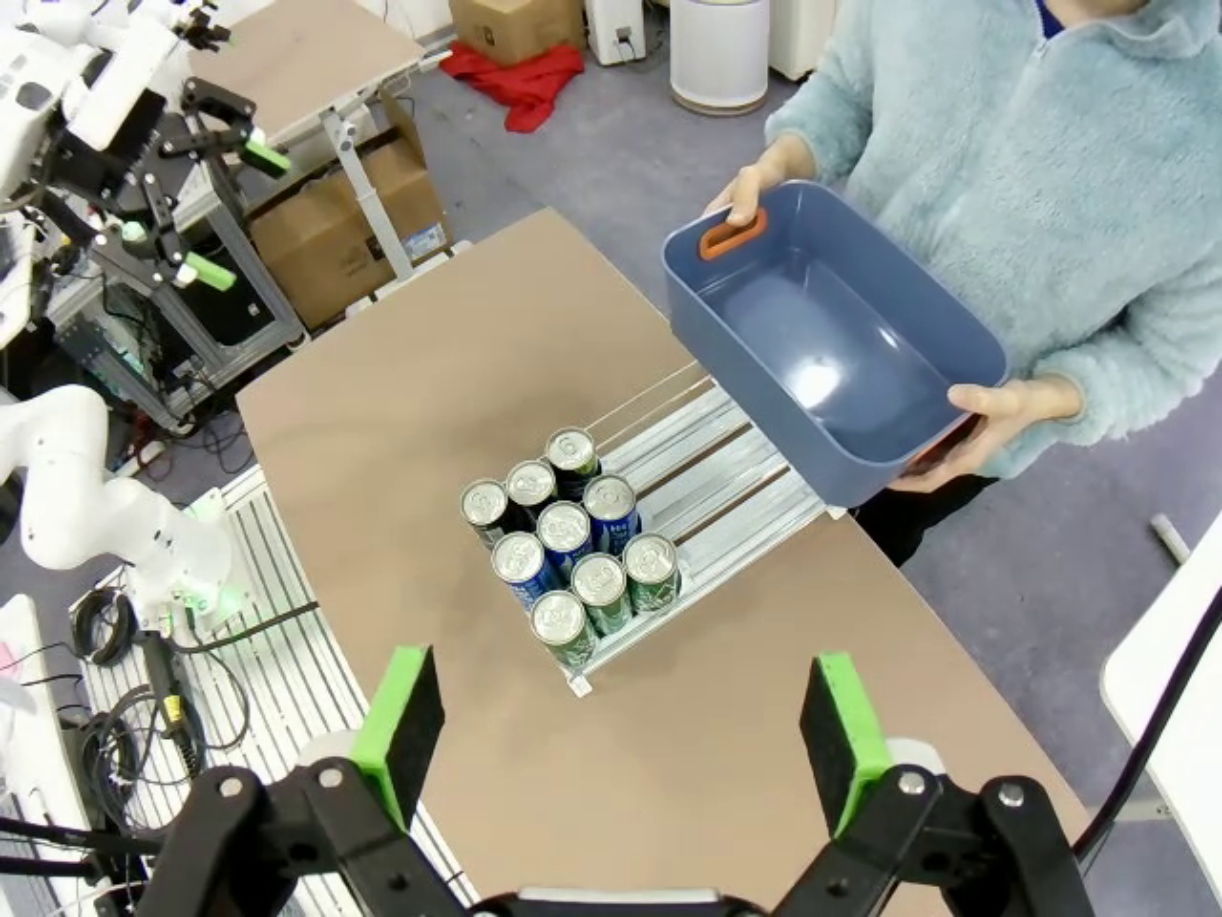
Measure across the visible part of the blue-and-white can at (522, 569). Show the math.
True size ≈ 4.6 cm
Edge pixels: (506, 581), (544, 553)
Apparent size = √((544 - 506)² + (581 - 553)²) = 47 px
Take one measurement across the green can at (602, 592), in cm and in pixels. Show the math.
True size ≈ 4.6 cm
Edge pixels: (585, 603), (628, 577)
Apparent size = √((628 - 585)² + (603 - 577)²) = 50 px
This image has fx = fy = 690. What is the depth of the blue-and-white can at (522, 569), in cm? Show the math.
Distance from the camera = focal length × true size / apparent size = 690 × 4.6 / 47 = 67.5 cm
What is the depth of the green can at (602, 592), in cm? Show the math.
Distance from the camera = focal length × true size / apparent size = 690 × 4.6 / 50 = 63.5 cm
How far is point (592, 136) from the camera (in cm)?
247.7
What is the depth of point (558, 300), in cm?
98.1
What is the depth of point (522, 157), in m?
2.46
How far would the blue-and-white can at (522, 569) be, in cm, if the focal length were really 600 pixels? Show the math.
Distance from the camera = focal length × true size / apparent size = 600 × 4.6 / 47 = 58.7 cm
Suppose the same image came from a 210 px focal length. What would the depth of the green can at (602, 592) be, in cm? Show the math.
Distance from the camera = focal length × true size / apparent size = 210 × 4.6 / 50 = 19.3 cm
